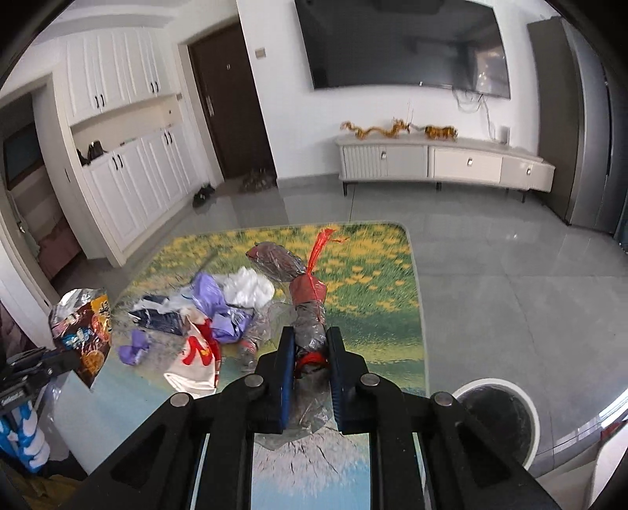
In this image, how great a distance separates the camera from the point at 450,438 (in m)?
0.05

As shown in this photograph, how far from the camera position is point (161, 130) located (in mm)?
1831

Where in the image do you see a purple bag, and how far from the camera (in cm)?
(214, 298), 29.0 cm

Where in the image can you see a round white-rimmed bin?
(497,420)

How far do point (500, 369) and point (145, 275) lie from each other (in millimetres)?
1076

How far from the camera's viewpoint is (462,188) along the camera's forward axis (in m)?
1.58

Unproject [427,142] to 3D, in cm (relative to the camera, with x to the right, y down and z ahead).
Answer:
(78.2, -87.4, 130.3)

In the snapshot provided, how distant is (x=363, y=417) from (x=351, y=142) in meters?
1.68

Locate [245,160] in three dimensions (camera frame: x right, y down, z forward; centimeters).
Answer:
(-76.2, -133.3, 255.4)

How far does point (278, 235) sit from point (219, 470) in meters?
0.47

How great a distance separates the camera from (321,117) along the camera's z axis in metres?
1.59

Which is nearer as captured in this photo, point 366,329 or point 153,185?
point 366,329

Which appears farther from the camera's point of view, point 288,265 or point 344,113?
point 344,113

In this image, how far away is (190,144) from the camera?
2.27 meters

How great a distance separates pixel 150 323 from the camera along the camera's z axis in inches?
13.23

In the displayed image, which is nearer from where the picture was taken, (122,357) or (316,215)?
(122,357)

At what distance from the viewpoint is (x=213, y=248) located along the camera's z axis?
0.51 metres

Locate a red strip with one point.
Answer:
[320, 245]

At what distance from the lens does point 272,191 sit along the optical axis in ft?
6.77

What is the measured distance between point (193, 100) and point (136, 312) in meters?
2.88

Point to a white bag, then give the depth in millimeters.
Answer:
[247, 286], 297 millimeters
